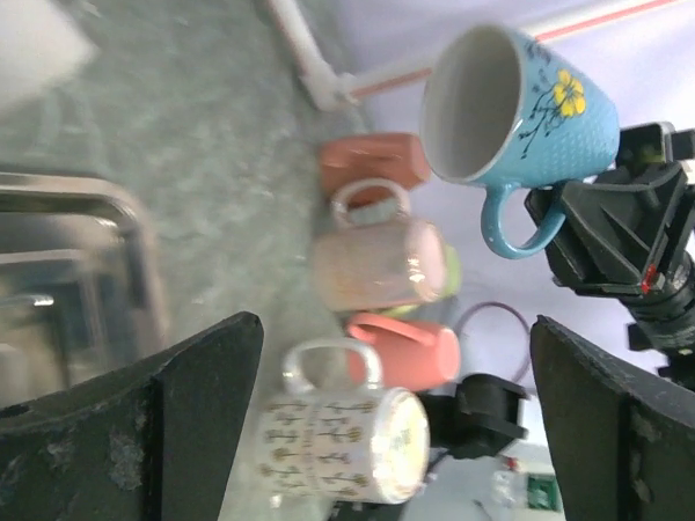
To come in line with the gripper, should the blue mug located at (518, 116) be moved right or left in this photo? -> left
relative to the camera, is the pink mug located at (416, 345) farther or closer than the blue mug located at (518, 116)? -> farther
